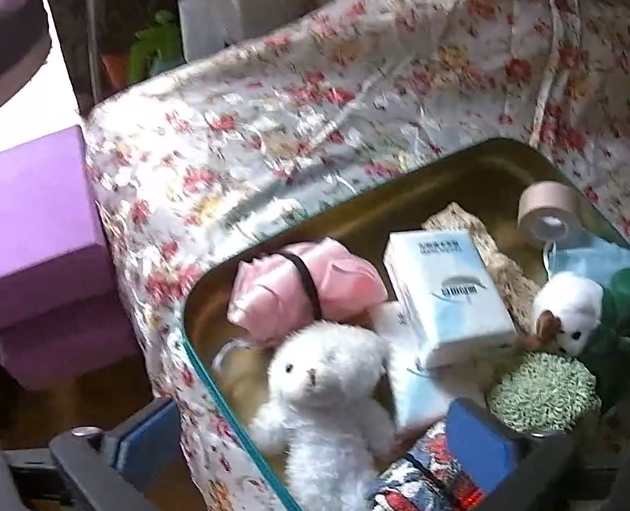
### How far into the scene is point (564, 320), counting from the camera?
235 millimeters, roughly.

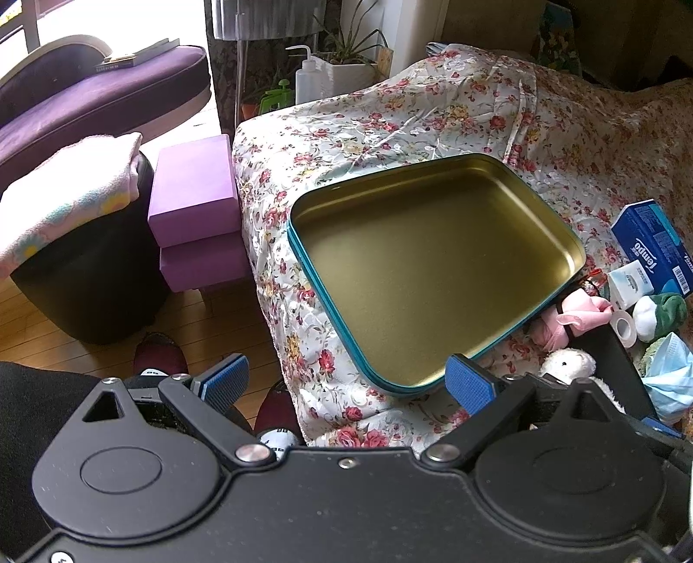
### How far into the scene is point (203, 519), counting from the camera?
40 millimeters, roughly.

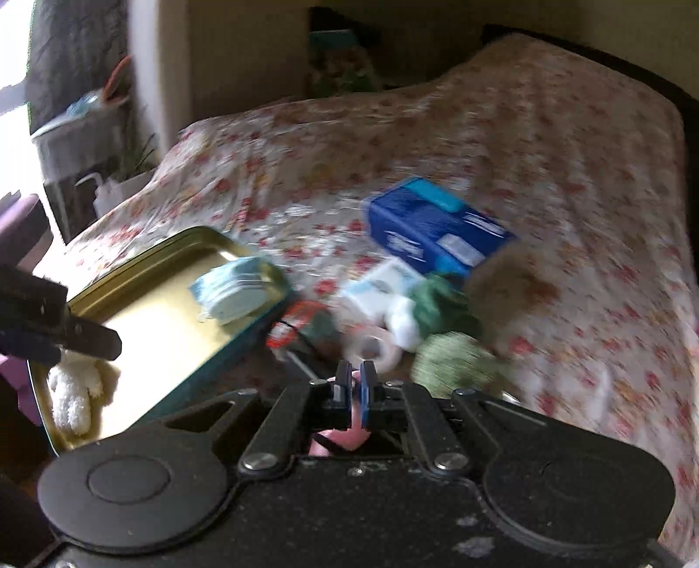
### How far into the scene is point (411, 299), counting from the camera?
291 millimeters, roughly.

